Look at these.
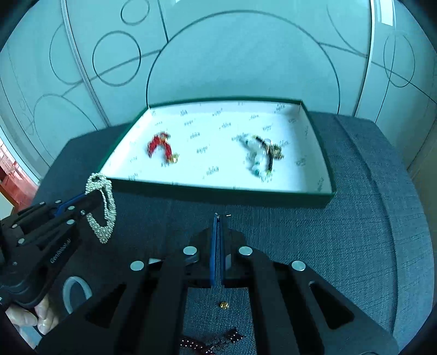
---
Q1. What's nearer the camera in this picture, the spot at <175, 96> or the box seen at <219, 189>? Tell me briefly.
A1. The box seen at <219, 189> is in front.

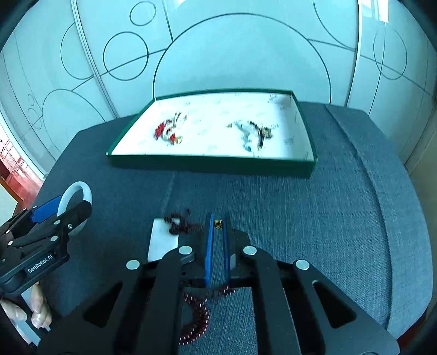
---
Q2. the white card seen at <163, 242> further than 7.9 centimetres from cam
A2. Yes.

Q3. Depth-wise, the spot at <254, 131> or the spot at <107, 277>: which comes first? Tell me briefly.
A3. That's the spot at <107, 277>.

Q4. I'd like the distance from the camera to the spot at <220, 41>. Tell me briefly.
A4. Approximately 28.4 centimetres.

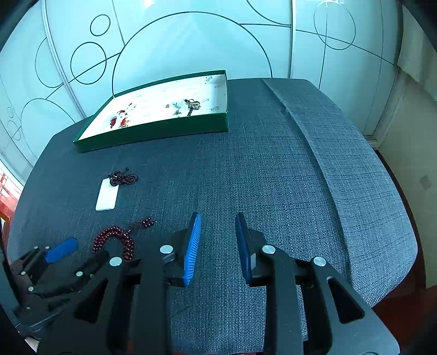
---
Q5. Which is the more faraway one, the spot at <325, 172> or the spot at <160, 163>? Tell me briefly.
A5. The spot at <160, 163>, by depth.

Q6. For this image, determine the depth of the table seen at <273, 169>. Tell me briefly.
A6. It's about 19.8 centimetres away.

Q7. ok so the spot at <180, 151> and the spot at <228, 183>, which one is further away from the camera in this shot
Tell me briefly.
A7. The spot at <180, 151>, by depth.

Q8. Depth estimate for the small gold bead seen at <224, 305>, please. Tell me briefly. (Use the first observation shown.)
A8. Roughly 12.3 centimetres from the viewpoint.

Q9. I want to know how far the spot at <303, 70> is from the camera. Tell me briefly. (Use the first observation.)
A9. Roughly 27.4 centimetres.

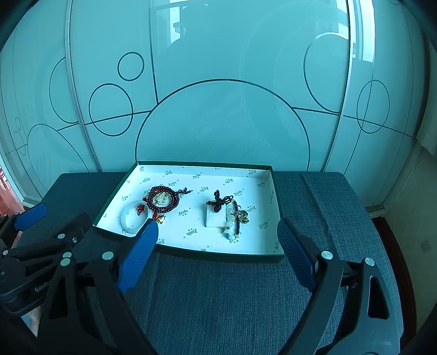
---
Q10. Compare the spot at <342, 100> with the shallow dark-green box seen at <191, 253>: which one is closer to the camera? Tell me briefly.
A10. Going with the shallow dark-green box seen at <191, 253>.

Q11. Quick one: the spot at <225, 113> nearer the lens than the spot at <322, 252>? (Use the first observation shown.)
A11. No.

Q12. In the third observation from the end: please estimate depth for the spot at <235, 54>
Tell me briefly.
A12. It's 30.7 centimetres away.

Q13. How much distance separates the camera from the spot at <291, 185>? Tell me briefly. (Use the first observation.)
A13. Close to 19.8 centimetres.

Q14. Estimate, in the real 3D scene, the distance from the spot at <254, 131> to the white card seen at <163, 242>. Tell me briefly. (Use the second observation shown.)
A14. The distance is about 21.0 centimetres.

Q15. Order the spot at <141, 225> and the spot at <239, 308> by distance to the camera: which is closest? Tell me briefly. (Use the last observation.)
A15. The spot at <239, 308> is in front.

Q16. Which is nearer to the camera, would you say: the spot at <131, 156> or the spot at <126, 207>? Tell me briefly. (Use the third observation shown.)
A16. It looks like the spot at <126, 207> is nearer.

